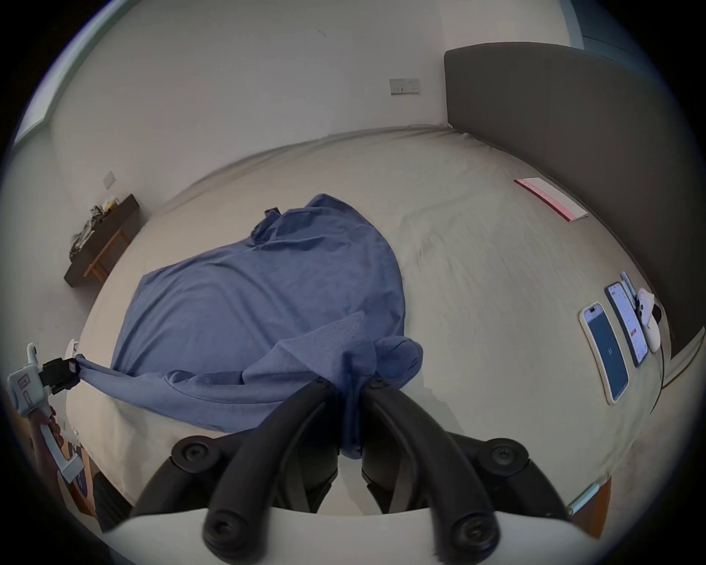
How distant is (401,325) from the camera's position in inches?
9.28

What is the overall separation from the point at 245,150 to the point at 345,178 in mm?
904

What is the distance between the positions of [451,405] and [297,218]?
0.371m

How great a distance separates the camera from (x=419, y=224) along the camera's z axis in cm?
35.3

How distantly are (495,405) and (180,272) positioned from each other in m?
0.637

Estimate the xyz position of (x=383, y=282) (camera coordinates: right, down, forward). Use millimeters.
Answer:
(40, 0, 273)

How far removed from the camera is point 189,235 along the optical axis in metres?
0.519

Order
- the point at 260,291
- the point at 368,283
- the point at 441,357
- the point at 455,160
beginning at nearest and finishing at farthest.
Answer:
the point at 441,357 < the point at 368,283 < the point at 260,291 < the point at 455,160

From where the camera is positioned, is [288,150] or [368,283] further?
[288,150]

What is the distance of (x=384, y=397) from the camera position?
0.078 metres

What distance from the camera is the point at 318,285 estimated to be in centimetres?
29.5

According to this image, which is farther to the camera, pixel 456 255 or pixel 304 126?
pixel 304 126

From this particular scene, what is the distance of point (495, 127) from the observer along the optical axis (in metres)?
0.592

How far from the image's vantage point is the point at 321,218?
37.9cm

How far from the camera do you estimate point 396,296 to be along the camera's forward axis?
0.847 feet

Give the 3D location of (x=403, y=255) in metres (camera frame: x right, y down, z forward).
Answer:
(0.077, -0.042, 0.311)

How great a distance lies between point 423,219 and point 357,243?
5.33 inches

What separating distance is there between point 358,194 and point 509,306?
1.257 feet

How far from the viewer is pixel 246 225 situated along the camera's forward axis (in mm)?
458

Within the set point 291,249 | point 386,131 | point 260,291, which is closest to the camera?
point 260,291

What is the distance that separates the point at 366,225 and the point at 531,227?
13.47 inches

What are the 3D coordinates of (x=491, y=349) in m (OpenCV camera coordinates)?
(0.160, 0.077, 0.199)

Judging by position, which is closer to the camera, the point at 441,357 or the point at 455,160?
the point at 441,357
